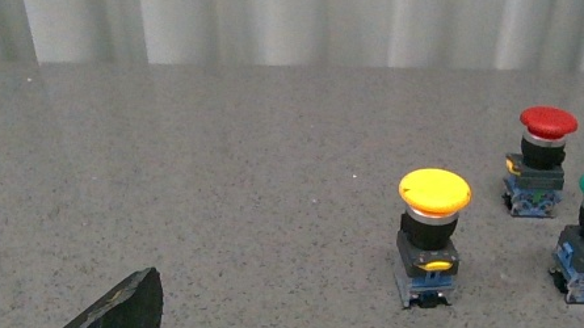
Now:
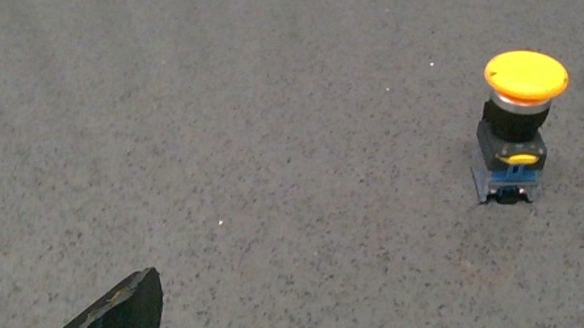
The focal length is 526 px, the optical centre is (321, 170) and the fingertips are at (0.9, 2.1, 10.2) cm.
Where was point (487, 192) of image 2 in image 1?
[409, 297]
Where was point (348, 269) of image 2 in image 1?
out of view
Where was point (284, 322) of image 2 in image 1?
out of view
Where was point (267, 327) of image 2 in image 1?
out of view
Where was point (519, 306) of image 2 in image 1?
out of view
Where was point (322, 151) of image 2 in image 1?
[253, 264]
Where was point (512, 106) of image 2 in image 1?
[425, 219]
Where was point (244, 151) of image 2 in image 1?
[176, 266]
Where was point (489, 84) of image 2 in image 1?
[403, 199]
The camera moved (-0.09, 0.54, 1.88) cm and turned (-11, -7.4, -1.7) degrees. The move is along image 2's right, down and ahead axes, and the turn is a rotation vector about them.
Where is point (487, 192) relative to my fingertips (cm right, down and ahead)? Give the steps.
Match in image 1: (409, 297)
Lens distortion: small
Without the rotation = (409, 297) rotated by (11, 7.4, 1.7) degrees = (475, 199)
Shift in x = 475 − 487 = -12 px
Pixels from centre = 475 − 321 = 154 px
Depth = (focal length × move right − pixels from centre × move ahead) ÷ shift = (526 × (-0.09) − 154 × 1.88) ÷ (-12) = (-47.34 − 289.52) ÷ (-12) = -336.86 ÷ (-12) = 28.1 cm
Right of the camera = (x − centre x) × depth ÷ focal length = (487 − 321) × 28.1 ÷ 526 = 8.9 cm
Down from the camera = (y − centre y) × depth ÷ focal length = (192 − 170) × 28.1 ÷ 526 = 1.2 cm
From the fingertips = (right, down, depth) − fingertips = (8.9, 1.2, 28.1) − (0.9, 2.1, 10.2) = (8.0, -0.9, 17.9) cm
Between the fingers? no
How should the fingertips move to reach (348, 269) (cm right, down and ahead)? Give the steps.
Match in image 1: out of view, so can't triangulate
Estimated depth ≈ 25.6 cm
Right of the camera = (x − centre x) × depth ÷ focal length = (348 − 321) × 25.6 ÷ 526 = 1.3 cm
Down from the camera = (y − centre y) × depth ÷ focal length = (269 − 170) × 25.6 ÷ 526 = 4.8 cm
From the fingertips = (right, down, depth) − fingertips = (1.3, 4.8, 25.6) − (0.9, 2.1, 10.2) = (0.4, 2.7, 15.4) cm
Between the fingers? no
